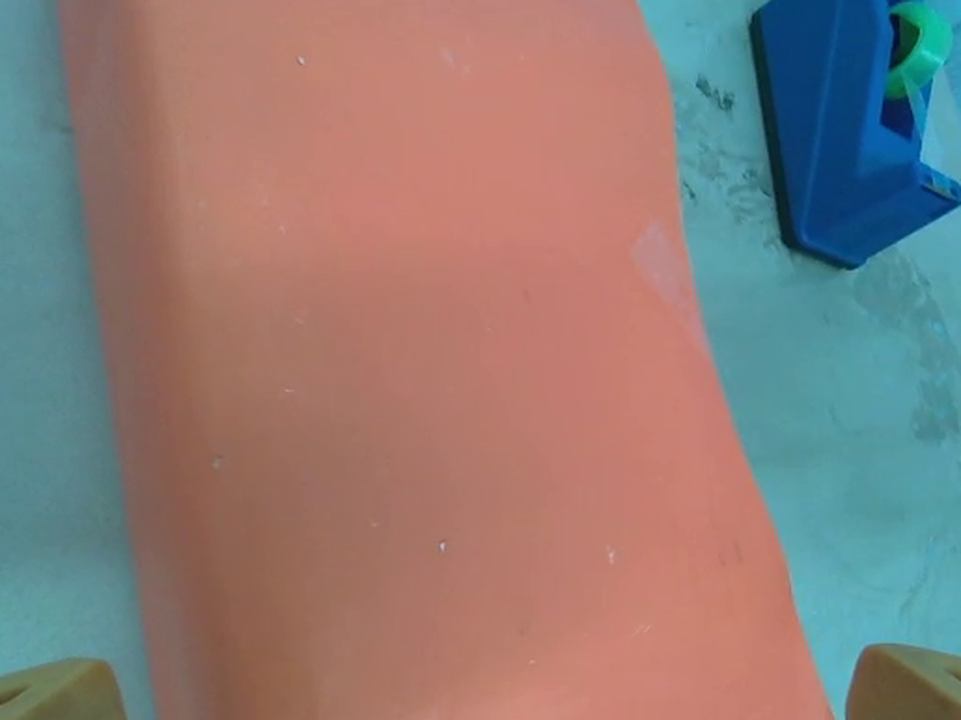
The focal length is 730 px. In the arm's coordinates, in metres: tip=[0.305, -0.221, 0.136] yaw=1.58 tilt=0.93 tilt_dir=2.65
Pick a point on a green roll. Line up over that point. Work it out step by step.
Green roll: at (924, 32)
Spot straight below the gripper: (336, 677)
Error right in the picture ≈ 0.280 m
Error up in the picture ≈ 0.300 m
Picture right, in the arm's axes = (cos(yaw), sin(yaw)) = (cos(1.58), sin(1.58)) = (-0.009, 1.000)
Picture up, in the arm's axes = (-sin(yaw), cos(yaw)) = (-1.000, -0.009)
Move = error right × picture right + error up × picture up = 0.280 × (-0.009, 1.000) + 0.300 × (-1.000, -0.009) = (-0.303, 0.277) m
Target = tip + move = (0.305, -0.221) + (-0.303, 0.277) = (0.002, 0.056) m
Length of the move = √((-0.303)² + 0.277²) = 0.411 m
Lined up before the move (within 0.02 m)? 0.411 ≥ 0.02, so no
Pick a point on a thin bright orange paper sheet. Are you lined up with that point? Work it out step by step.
Thin bright orange paper sheet: at (469, 610)
Spot straight below the gripper: (336, 677)
Error right in the picture ≈ 0.028 m
Error up in the picture ≈ 0.013 m
Picture right, in the arm's axes = (cos(yaw), sin(yaw)) = (cos(1.58), sin(1.58)) = (-0.009, 1.000)
Picture up, in the arm's axes = (-sin(yaw), cos(yaw)) = (-1.000, -0.009)
Move = error right × picture right + error up × picture up = 0.028 × (-0.009, 1.000) + 0.013 × (-1.000, -0.009) = (-0.013, 0.028) m
Target = tip + move = (0.305, -0.221) + (-0.013, 0.028) = (0.292, -0.193) m
Length of the move = √((-0.013)² + 0.028²) = 0.031 m
Lined up (within 0.02 m)? 0.031 ≥ 0.02, so no
